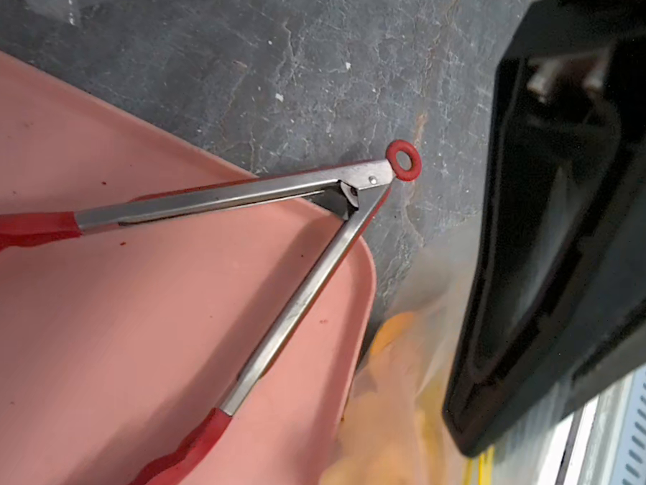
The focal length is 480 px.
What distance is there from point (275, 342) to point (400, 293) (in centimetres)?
8.7

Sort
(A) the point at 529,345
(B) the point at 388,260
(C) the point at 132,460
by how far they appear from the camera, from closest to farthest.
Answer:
(A) the point at 529,345
(C) the point at 132,460
(B) the point at 388,260

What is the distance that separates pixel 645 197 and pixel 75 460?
233mm

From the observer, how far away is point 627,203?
60 mm

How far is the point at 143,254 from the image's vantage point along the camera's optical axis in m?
0.253

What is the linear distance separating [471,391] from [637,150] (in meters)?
0.055

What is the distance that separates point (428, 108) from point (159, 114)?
164mm

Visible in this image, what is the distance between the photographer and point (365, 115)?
0.316 metres

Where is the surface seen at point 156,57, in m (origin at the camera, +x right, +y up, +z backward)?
(-0.077, 0.086, -0.284)

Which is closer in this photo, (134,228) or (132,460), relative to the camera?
(132,460)

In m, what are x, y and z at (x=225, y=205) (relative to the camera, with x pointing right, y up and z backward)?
(-0.040, 0.015, -0.244)

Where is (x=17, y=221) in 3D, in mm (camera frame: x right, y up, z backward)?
(-105, 6, -217)

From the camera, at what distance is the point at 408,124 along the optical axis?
1.071ft

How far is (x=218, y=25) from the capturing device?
300 mm

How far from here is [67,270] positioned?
0.796 feet

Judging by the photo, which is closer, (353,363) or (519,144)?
(519,144)

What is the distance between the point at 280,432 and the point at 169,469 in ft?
0.187

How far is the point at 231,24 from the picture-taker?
0.994ft

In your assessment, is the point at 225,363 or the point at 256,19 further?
the point at 256,19

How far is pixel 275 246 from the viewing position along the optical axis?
27.3 centimetres

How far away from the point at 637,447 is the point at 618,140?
36.2 cm

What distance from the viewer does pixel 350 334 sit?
26.8 centimetres

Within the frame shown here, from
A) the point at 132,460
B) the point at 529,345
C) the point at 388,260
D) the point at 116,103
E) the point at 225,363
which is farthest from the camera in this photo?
the point at 388,260
